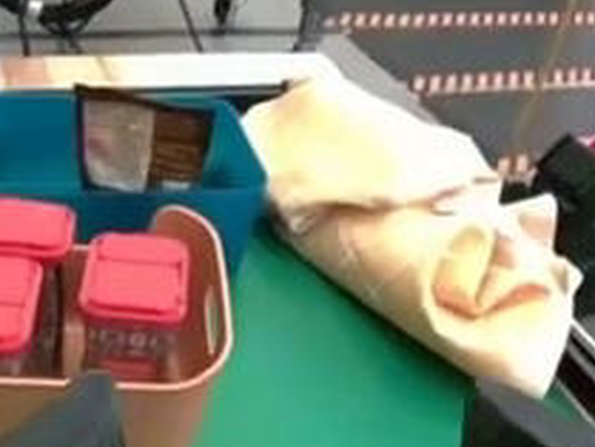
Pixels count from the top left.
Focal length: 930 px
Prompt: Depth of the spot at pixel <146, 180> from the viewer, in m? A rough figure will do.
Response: 0.55m.

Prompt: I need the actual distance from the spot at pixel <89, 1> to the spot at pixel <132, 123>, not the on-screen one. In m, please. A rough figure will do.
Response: 1.02m.

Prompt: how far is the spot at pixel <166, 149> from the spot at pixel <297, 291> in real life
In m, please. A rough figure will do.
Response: 0.12m.

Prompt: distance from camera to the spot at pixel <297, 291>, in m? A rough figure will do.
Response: 0.58m.

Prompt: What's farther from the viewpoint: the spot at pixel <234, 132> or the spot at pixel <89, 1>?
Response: The spot at pixel <89, 1>.

